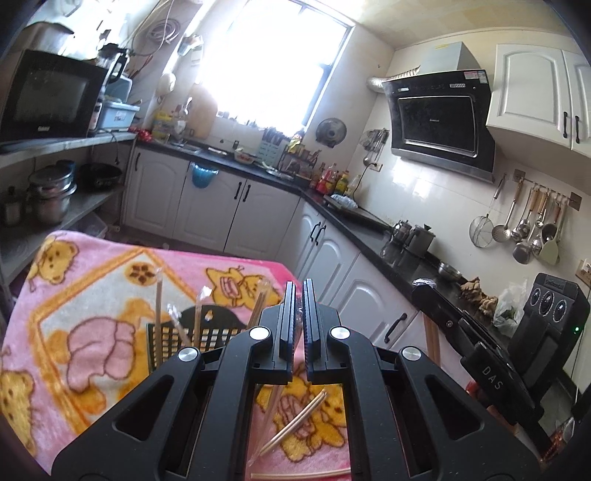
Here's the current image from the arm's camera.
Operator: depth from camera for point (447, 84)
Tell me briefly.
Robot: The camera depth at point (447, 84) is 81.2 centimeters.
Operator: depth from camera for the pink cartoon-bear blanket located at (111, 266)
Use a full sentence.
Robot: The camera depth at the pink cartoon-bear blanket located at (111, 266) is 41.9 centimeters.
Operator: depth from camera for point (280, 183)
Tell me briefly.
Robot: The camera depth at point (280, 183) is 157.0 centimeters.
Operator: depth from camera for point (326, 142)
Tell me briefly.
Robot: The camera depth at point (326, 142) is 204.0 centimeters.
Operator: depth from camera for point (144, 169)
Tell me briefly.
Robot: The camera depth at point (144, 169) is 124.3 centimeters.
Operator: depth from camera for point (316, 359)
Tell me briefly.
Robot: The camera depth at point (316, 359) is 7.1 centimeters.
Operator: How far is point (117, 188) from where the picture was taken? Tell me briefly.
Robot: The depth of point (117, 188) is 110.0 centimeters.
